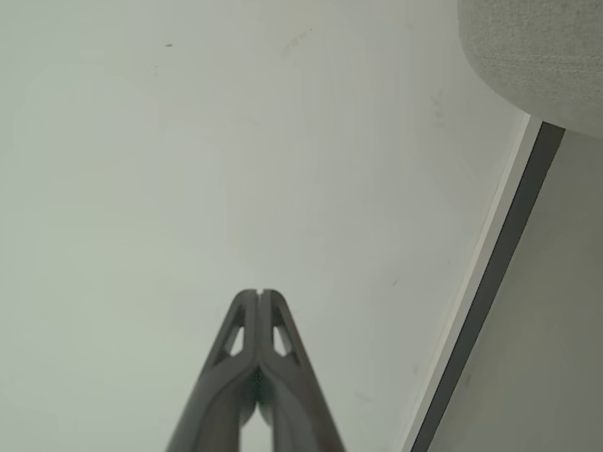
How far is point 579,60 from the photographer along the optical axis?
0.246 metres

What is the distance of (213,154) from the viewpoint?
24.25 inches

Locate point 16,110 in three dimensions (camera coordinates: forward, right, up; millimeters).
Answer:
(557, -400, 163)

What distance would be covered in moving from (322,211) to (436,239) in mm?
209

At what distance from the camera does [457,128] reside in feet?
2.151

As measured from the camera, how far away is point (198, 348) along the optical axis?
2.436ft

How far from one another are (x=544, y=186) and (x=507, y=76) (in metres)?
0.451

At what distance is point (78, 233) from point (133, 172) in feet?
0.466

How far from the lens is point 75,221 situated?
0.625 m

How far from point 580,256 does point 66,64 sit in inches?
30.19

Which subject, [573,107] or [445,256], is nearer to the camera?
[573,107]

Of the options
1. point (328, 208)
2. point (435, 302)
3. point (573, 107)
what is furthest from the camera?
point (435, 302)

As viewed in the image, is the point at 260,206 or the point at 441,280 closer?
the point at 260,206

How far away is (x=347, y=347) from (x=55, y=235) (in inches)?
22.02

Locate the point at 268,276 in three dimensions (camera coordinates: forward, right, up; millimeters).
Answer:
(706, -59, -88)

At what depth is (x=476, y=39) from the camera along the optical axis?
1.123ft

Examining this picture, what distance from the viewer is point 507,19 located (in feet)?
0.962

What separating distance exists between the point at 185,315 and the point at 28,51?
0.458 m

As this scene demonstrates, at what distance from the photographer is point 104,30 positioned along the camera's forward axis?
538 millimetres

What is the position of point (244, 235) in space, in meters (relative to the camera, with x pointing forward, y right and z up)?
(0.670, -0.095, -0.016)

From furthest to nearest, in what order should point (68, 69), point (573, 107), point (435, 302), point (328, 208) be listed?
1. point (435, 302)
2. point (328, 208)
3. point (68, 69)
4. point (573, 107)

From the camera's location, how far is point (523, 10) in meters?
0.275

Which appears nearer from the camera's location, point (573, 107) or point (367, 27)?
point (573, 107)
